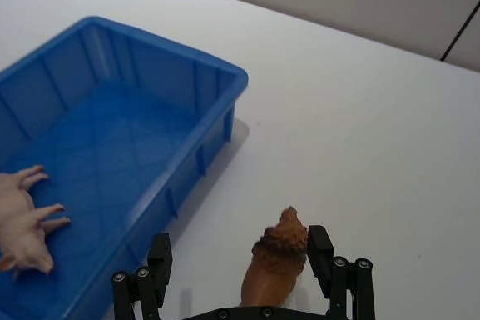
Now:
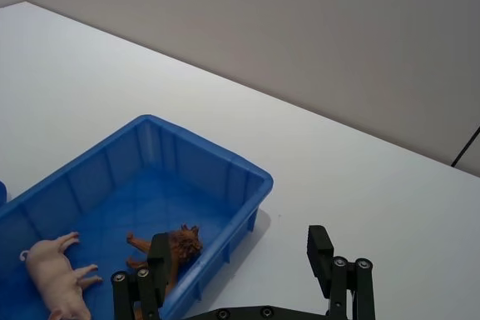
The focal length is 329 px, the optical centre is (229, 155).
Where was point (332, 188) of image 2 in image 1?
[314, 92]
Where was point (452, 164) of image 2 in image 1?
[442, 58]
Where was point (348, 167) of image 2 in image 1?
[331, 69]
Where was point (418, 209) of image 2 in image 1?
[407, 106]
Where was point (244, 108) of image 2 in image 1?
[211, 15]
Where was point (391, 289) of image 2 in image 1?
[382, 187]
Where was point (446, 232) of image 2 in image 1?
[437, 127]
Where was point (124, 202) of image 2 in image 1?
[79, 123]
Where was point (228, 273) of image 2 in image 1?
[205, 187]
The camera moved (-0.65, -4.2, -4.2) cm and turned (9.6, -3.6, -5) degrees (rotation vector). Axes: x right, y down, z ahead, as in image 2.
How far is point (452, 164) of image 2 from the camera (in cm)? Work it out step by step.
Match in image 1: (442, 58)
Lens distortion: small
Corrected for the turn = (442, 58) rotated by (-9.6, 3.6, 5) degrees = (471, 132)
Parallax in y = 132 − 164 = -32 px
Pixels from centre = 132 − 155 = -23 px
Depth = (focal length × move down − pixels from centre × move ahead) / parallax = (329 × (-4.2) − (-23) × (-4.2)) / (-32) = (-1381.8 − 96.6) / (-32) = -1478.4 / (-32) = 46.2 cm
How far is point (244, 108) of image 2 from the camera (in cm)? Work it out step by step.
Match in image 1: (211, 15)
Lens distortion: small
Corrected for the turn = (211, 15) rotated by (-9.6, 3.6, 5) degrees = (241, 76)
Parallax in y = 76 − 108 = -32 px
Pixels from centre = 76 − 155 = -79 px
Depth = (focal length × move down − pixels from centre × move ahead) / parallax = (329 × (-4.2) − (-79) × (-4.2)) / (-32) = (-1381.8 − 331.8) / (-32) = -1713.6 / (-32) = 53.5 cm
